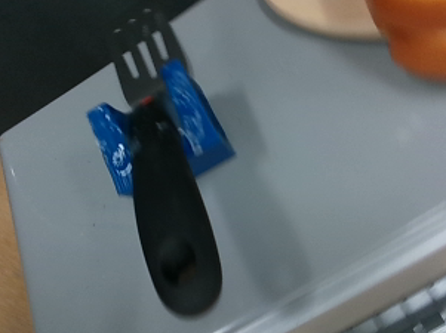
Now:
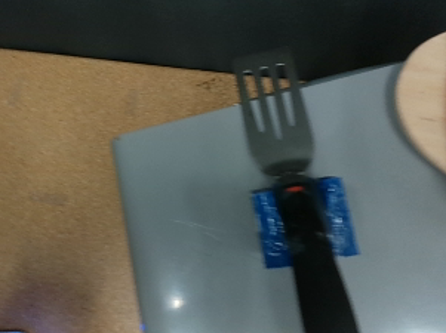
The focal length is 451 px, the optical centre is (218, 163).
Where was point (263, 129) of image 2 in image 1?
[136, 75]
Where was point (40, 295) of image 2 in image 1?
out of view
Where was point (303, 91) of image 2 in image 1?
[172, 25]
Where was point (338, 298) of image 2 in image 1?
[174, 177]
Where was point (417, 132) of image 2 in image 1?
[285, 5]
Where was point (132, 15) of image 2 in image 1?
[69, 65]
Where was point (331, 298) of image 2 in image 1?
[165, 180]
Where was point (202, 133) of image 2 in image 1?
[78, 103]
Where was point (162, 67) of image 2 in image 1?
hidden
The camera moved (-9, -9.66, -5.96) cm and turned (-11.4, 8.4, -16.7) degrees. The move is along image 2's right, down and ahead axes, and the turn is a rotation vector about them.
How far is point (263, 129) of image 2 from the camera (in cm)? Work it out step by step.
Match in image 1: (136, 75)
Lens distortion: small
With the camera's turn undone = (136, 75) rotated by (11.4, -8.4, 16.7) degrees = (104, -60)
Parallax in y = -60 - 129 = -189 px
Pixels from centre = -60 - 163 = -223 px
Depth = (focal length * move down - pixels from centre * move ahead) / parallax = (451 * (-9.66) - (-223) * (-5.96)) / (-189) = (-4356.66 - 1329.08) / (-189) = -5685.74 / (-189) = 30.1 cm
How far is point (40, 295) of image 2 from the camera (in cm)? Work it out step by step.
Match in image 1: out of view, so can't triangulate
Estimated depth ≈ 54.0 cm
